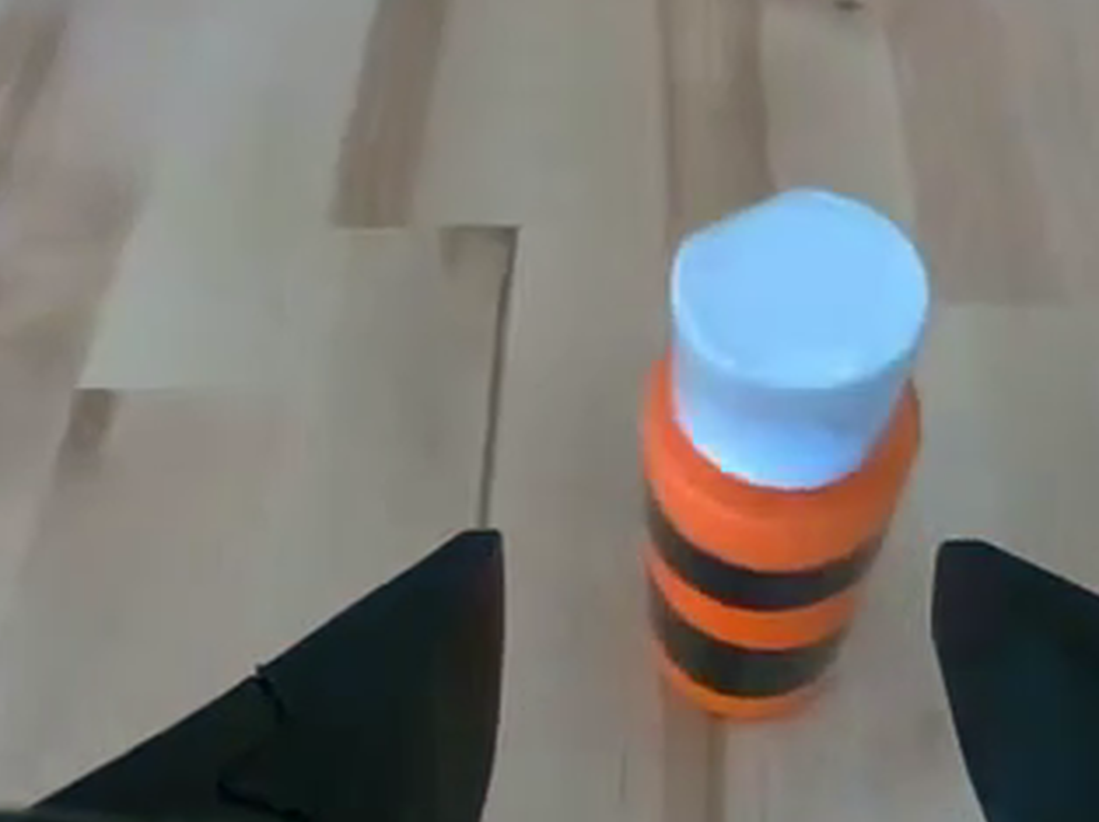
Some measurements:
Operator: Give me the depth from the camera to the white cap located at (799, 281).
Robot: about 11.7 cm
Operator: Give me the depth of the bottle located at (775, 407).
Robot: about 11.4 cm
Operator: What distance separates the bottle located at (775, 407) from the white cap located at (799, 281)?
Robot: about 1.4 cm
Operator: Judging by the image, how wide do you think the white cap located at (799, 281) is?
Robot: about 2.4 cm
